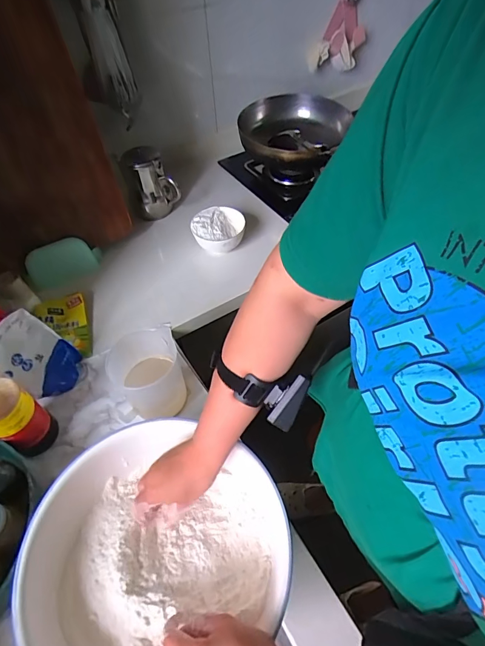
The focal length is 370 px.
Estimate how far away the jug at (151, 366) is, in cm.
64.5
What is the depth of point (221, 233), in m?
0.903
